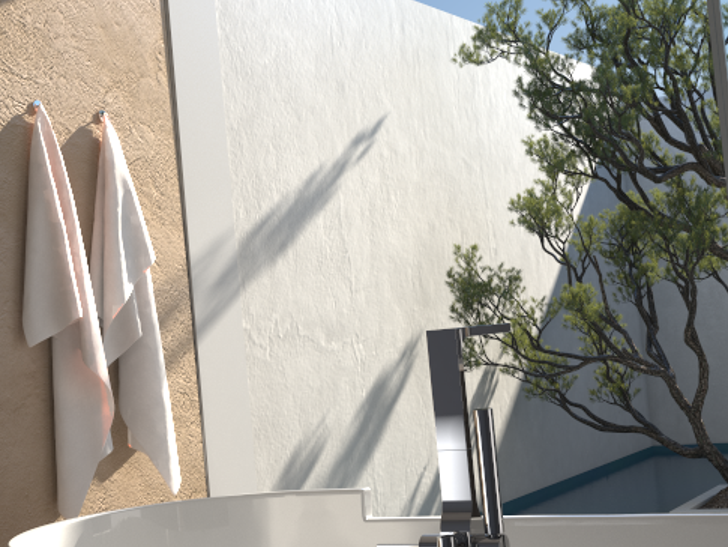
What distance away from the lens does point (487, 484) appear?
2.10 meters

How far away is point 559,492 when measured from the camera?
8.71 meters

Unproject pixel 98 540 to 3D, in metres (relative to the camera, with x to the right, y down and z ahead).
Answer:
(-0.65, 0.65, 3.23)

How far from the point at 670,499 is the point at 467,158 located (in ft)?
7.79

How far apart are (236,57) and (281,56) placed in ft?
1.28

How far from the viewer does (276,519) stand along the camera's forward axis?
132 inches

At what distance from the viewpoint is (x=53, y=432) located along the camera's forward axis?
15.8 ft

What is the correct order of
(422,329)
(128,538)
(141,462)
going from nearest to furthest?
(128,538) < (141,462) < (422,329)

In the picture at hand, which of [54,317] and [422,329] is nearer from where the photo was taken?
[54,317]

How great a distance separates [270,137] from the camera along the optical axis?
626cm

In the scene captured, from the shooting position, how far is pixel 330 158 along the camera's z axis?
6719 mm

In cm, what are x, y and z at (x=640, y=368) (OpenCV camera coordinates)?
(154, 53, 744)

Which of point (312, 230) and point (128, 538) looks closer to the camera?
point (128, 538)

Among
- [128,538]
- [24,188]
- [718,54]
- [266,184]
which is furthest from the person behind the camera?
[266,184]

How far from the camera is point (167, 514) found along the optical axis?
335 cm

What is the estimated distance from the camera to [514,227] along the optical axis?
8659mm

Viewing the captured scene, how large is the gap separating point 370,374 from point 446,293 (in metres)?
1.06

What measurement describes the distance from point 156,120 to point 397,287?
2.09 metres

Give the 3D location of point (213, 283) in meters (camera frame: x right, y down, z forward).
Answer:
(-0.65, 0.04, 5.73)

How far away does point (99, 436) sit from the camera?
15.9 feet

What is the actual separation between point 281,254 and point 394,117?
4.84 feet

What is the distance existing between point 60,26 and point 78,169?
21.6 inches

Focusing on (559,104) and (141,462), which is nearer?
(141,462)
